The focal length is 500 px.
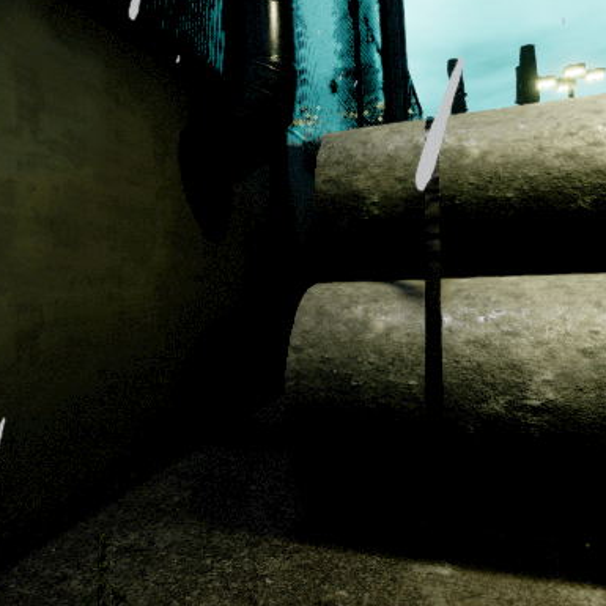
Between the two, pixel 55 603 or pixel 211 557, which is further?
pixel 211 557

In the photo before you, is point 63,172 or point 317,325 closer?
point 317,325

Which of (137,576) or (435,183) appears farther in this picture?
(435,183)

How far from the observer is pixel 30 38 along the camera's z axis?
13.6 ft

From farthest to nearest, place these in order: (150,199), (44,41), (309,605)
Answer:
(150,199)
(44,41)
(309,605)

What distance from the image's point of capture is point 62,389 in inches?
184

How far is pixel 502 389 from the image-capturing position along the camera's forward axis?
365 centimetres

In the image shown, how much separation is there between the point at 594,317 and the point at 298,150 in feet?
25.7

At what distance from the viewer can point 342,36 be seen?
15.4 meters

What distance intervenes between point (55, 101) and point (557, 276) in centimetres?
477

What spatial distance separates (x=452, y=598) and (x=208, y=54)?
7163mm

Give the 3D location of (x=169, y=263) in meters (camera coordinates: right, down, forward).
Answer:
(-1.70, -0.54, 6.27)

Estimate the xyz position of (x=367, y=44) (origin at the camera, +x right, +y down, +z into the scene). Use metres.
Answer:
(2.70, -10.95, 20.14)

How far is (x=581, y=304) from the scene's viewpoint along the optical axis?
12.4 ft

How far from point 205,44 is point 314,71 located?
5914 mm

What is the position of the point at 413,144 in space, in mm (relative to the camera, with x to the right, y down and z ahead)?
(1075, -1591, 4846)

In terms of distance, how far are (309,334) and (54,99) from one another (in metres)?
3.22

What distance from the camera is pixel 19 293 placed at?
4175mm

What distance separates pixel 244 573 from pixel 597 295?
10.6 ft

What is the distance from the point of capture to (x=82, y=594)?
3.54m

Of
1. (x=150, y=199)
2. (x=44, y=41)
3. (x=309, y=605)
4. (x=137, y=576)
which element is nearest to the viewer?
(x=309, y=605)

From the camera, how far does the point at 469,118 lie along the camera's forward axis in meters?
4.88

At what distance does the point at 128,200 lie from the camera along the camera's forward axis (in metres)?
5.49
